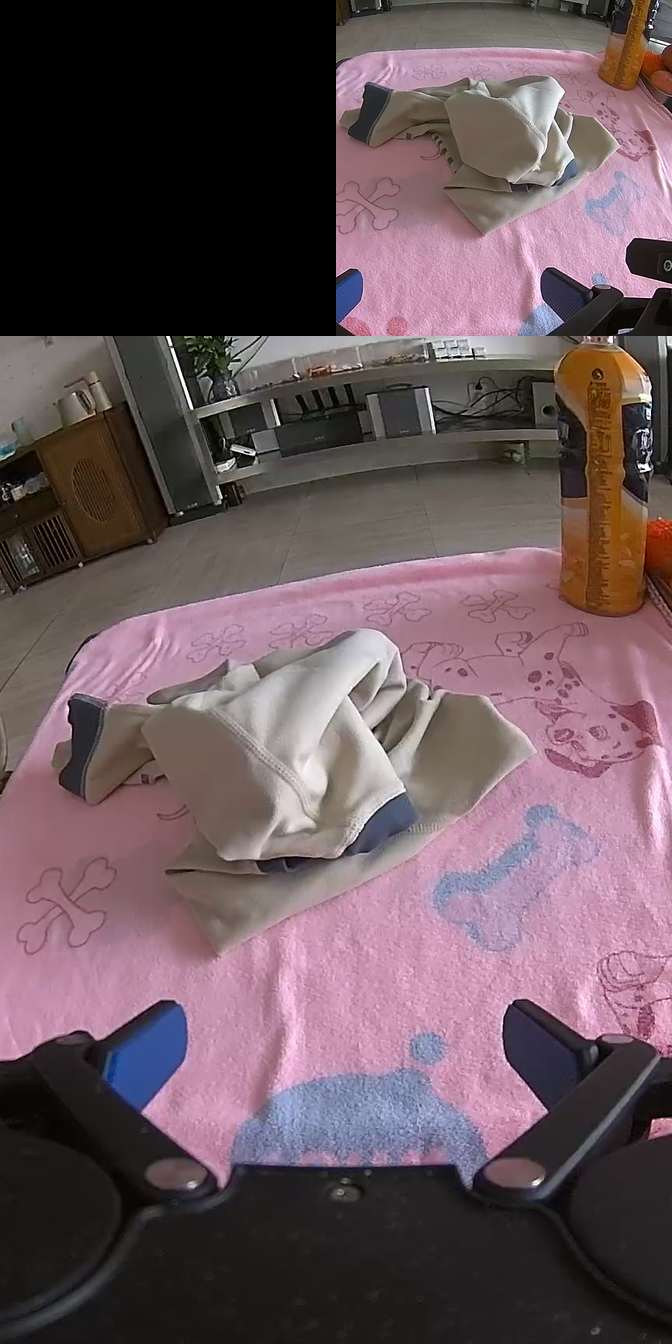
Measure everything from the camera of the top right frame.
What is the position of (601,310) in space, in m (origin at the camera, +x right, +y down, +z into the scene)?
(0.032, 0.042, 0.080)

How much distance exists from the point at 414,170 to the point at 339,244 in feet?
0.43

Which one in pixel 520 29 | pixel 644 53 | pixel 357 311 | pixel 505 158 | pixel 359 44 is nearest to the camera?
pixel 357 311

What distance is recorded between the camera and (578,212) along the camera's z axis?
13.47 inches

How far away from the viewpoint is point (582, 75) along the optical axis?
596 mm

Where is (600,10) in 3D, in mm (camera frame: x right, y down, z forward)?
(855, -1323, 2134)

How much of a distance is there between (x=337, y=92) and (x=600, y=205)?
48.3 cm

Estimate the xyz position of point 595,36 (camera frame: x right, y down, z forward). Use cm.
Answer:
(68.8, -95.2, 191.4)

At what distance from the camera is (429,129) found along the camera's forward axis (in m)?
0.39

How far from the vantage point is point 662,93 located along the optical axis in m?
0.54

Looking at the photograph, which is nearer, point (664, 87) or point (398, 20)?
point (664, 87)

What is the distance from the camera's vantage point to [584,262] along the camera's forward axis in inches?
11.70

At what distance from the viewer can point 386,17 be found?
187.3cm

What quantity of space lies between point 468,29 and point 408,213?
1.69m

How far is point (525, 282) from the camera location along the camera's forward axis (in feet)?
0.90

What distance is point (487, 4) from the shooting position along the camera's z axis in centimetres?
213.0

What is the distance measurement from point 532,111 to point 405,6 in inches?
90.71

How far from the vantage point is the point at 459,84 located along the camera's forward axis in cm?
40.1

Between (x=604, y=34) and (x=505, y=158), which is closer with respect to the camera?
(x=505, y=158)

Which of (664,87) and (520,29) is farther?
(520,29)

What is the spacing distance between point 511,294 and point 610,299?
0.638 ft

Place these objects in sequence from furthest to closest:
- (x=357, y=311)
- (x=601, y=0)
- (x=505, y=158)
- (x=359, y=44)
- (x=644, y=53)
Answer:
1. (x=601, y=0)
2. (x=359, y=44)
3. (x=644, y=53)
4. (x=505, y=158)
5. (x=357, y=311)

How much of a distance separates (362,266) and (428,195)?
11.3cm
